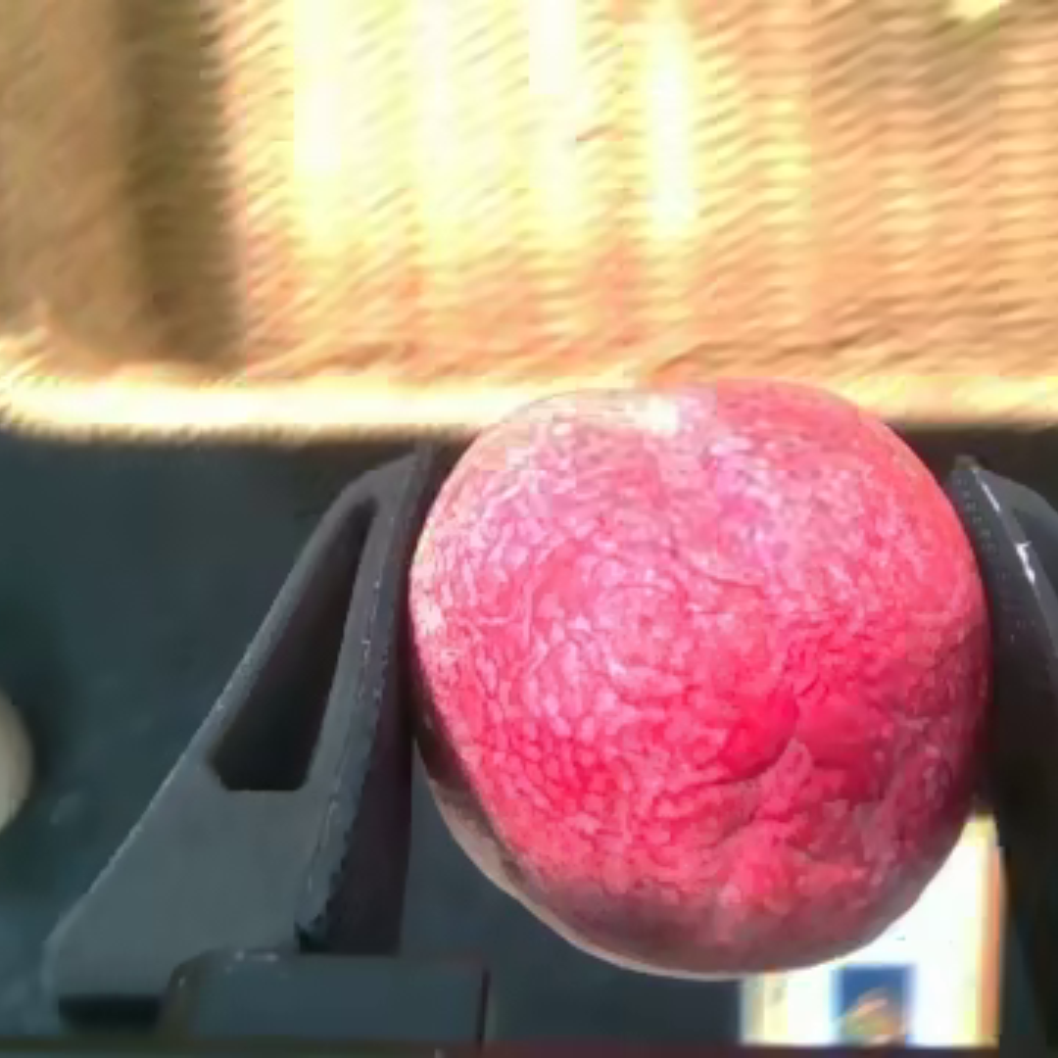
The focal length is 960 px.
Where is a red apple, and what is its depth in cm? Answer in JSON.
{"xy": [697, 589], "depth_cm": 8.5}
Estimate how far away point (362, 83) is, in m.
0.230
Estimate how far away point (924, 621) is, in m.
0.094
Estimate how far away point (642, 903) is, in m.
0.091
